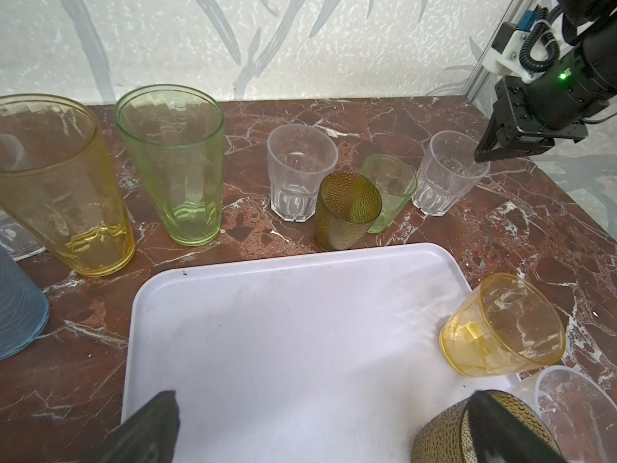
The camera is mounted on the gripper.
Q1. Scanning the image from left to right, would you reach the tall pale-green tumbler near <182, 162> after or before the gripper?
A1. before

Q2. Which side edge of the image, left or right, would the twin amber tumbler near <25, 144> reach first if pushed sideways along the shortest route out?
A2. left

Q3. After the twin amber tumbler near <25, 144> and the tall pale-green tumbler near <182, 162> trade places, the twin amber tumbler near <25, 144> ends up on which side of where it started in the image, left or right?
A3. right

